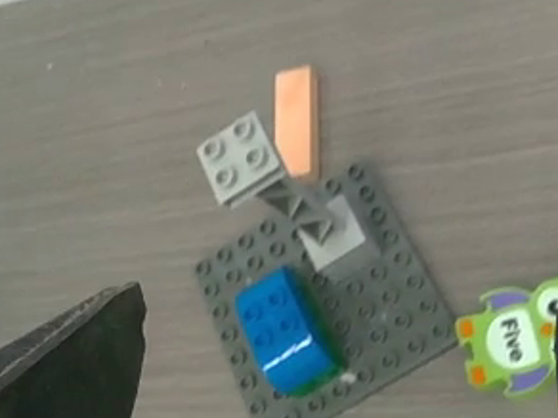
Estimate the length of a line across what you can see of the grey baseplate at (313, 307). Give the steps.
Physical size: about 12.7 cm
Endpoints: (226, 358), (413, 250)
Size in pixels = sqrt((413 - 226)^2 + (358 - 250)^2) = 216 px
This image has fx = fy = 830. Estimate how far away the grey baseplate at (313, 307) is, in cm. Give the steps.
Distance = focal length * physical size / size in pixels = 830 * 12.7 / 216 = 48.8 cm
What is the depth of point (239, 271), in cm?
50.1
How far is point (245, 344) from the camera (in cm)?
48.3
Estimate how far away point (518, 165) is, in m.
0.467
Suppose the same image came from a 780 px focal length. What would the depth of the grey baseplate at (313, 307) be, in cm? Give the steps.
Distance = focal length * physical size / size in pixels = 780 * 12.7 / 216 = 45.9 cm
